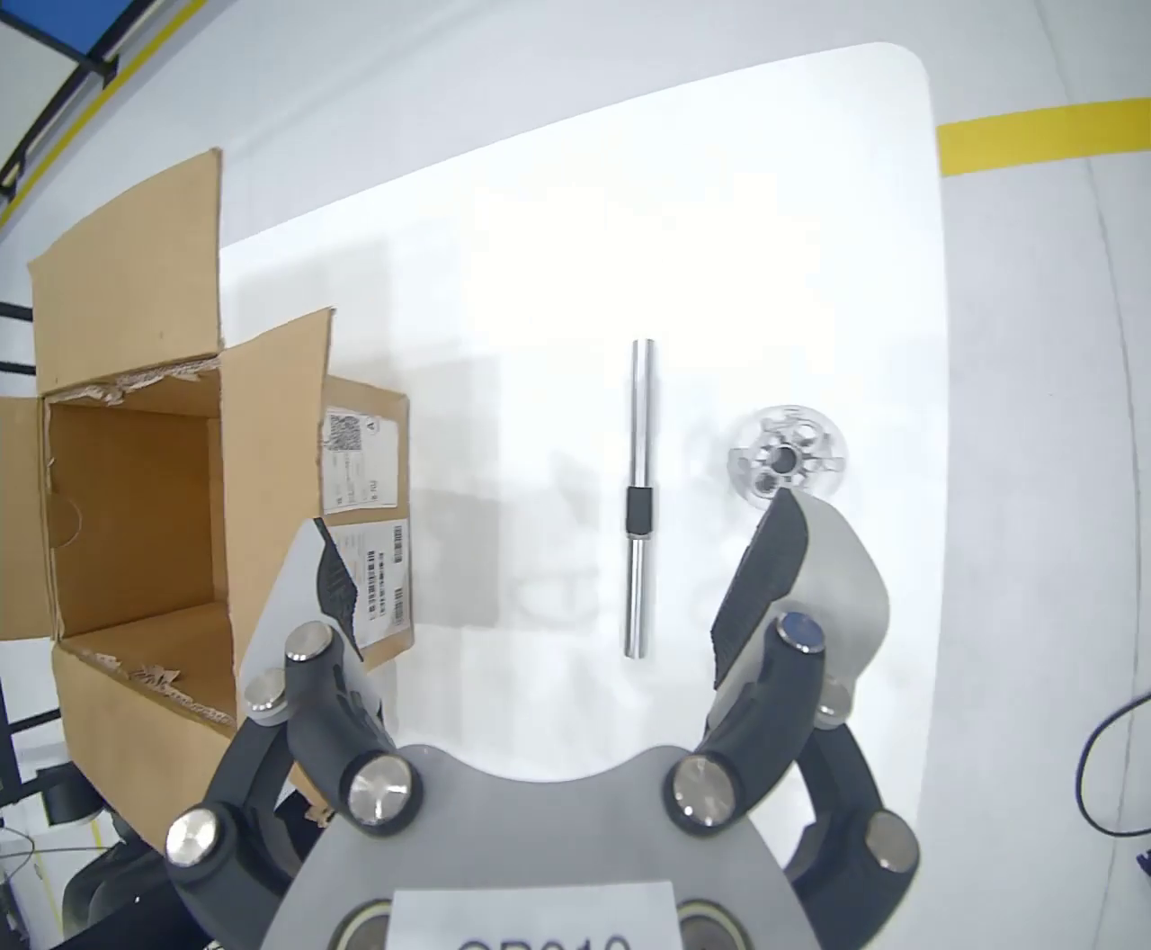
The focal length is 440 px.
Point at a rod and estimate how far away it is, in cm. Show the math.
Position in the image: (641, 494)
Edge pixels: (633, 659), (645, 339)
Span in the image = sqrt((645 - 633)^2 + (659 - 339)^2) = 320 px
Real span ≈ 22.8 cm
Distance from the camera = focal length * real span / span in the image = 440 * 22.8 / 320 = 31.4 cm
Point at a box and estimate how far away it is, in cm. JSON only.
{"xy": [136, 505], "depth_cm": 43.4}
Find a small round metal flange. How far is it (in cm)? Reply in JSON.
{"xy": [787, 457], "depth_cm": 23.2}
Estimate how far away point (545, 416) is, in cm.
34.6
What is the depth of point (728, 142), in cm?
28.9
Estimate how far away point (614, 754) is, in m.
0.331
